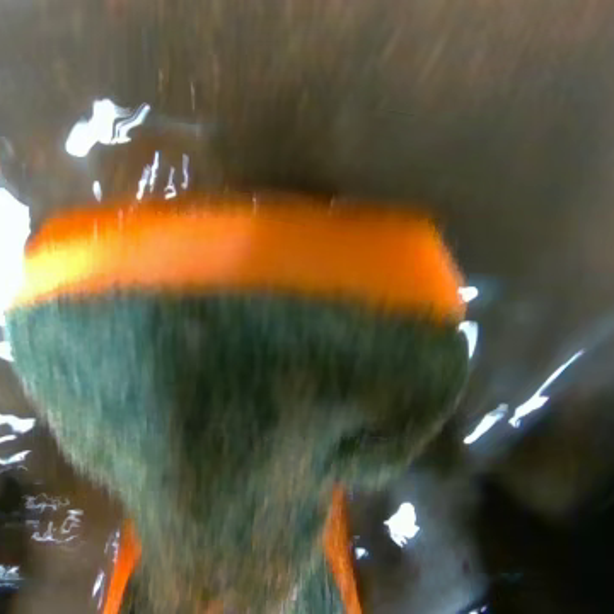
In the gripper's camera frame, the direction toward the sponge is up.
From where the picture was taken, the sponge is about 0.062 m away.
